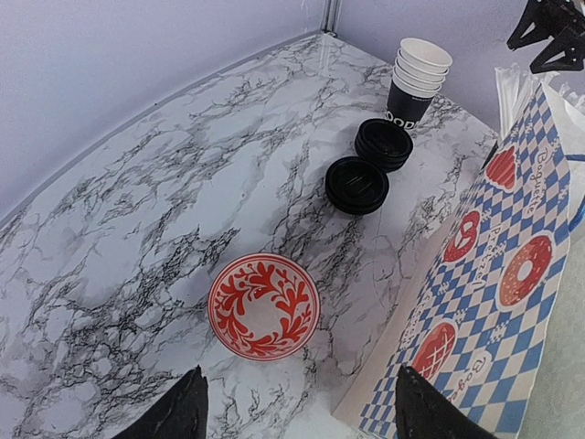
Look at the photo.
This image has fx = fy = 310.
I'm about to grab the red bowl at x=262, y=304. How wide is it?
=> That'd be about 4.5 inches.
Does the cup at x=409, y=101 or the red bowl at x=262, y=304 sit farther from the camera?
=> The cup is farther.
